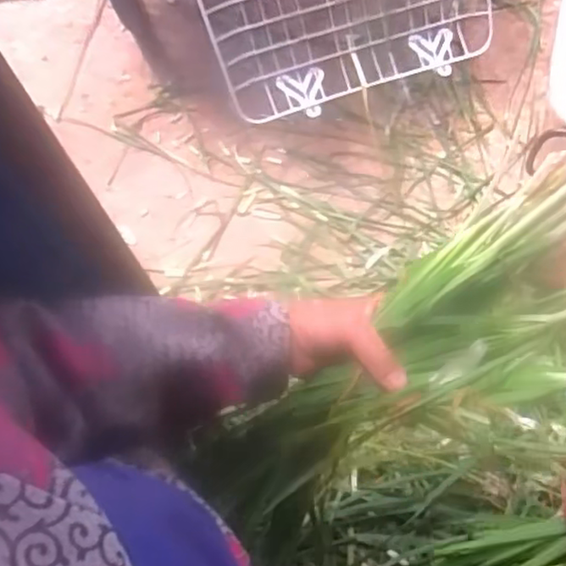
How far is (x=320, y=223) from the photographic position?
1.059 metres

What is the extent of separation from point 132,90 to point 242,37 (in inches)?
12.98

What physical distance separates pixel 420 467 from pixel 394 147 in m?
0.658

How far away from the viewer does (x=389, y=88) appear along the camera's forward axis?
1.141 metres

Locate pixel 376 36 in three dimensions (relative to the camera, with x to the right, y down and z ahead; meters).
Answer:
(0.162, -0.393, 1.052)

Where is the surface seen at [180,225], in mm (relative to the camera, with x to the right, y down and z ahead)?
(-156, -86, 1090)

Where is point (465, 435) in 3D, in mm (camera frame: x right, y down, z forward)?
(217, 180, 699)

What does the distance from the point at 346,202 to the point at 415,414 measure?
46.2 centimetres

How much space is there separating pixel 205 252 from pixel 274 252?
11.0cm

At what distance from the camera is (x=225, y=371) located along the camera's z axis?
18.32 inches

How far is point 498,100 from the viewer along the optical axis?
1173 millimetres

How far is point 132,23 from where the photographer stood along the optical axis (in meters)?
1.119

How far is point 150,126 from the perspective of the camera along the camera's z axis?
47.94 inches

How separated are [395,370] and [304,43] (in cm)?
72.6

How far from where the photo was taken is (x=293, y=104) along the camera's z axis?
104.4 cm

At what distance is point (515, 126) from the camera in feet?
3.737

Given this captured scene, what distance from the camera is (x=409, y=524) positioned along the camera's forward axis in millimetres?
598
